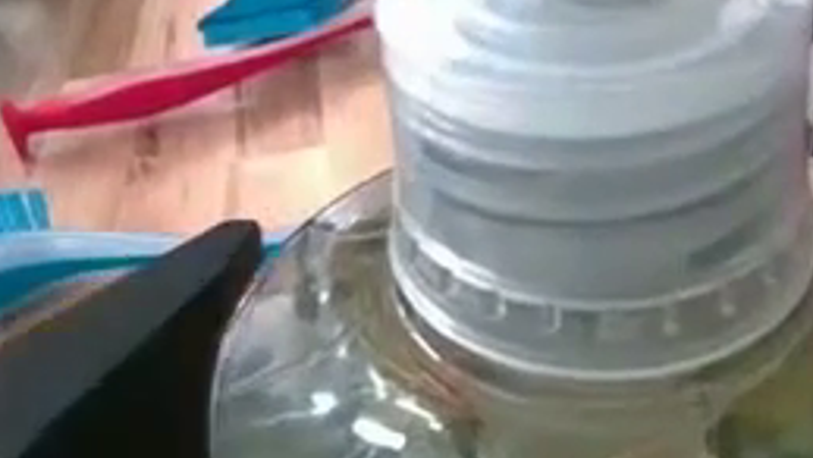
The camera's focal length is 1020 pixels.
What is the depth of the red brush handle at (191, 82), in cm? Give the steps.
Real span ≈ 15.8 cm
Endpoints: (7, 131), (317, 49)
Apparent span = sqrt((317 - 7)^2 + (131 - 49)^2) = 321 px
Depth = focal length * real span / apparent span = 1020 * 15.8 / 321 = 50.2 cm
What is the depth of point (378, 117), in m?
0.519
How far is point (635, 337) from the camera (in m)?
0.072
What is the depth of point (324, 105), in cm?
53.4
